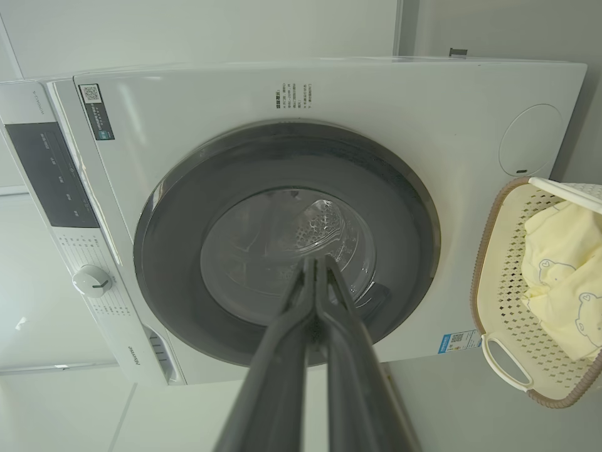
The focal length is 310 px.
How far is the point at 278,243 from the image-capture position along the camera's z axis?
568mm

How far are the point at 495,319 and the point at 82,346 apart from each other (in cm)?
148.5

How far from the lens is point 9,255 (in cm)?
106.3

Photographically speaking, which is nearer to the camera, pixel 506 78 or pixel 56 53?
pixel 506 78

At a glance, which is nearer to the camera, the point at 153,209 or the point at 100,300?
the point at 153,209

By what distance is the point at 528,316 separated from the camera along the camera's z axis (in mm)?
508

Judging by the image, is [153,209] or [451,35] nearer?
[153,209]

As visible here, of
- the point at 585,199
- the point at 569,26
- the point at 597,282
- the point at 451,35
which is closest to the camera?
the point at 585,199

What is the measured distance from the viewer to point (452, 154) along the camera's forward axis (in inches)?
17.56

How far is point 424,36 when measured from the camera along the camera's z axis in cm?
90.1

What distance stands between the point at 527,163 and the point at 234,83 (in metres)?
0.449

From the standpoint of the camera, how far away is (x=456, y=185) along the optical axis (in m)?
0.473

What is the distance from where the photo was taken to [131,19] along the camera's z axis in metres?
0.809

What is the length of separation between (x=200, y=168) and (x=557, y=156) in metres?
0.567

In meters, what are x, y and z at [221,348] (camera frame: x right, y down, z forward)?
(-0.141, 0.215, 0.561)

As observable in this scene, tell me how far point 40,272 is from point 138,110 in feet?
3.470

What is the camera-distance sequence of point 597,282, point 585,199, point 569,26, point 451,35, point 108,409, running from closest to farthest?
point 585,199, point 597,282, point 569,26, point 451,35, point 108,409

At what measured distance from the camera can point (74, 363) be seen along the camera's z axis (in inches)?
52.84

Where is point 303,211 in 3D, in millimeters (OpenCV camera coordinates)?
(5, -24, 531)

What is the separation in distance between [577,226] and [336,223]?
0.339 m

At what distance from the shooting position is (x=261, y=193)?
44.9cm

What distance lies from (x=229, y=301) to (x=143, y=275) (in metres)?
0.150

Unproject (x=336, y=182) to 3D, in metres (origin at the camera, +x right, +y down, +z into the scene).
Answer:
(0.049, -0.061, 0.431)
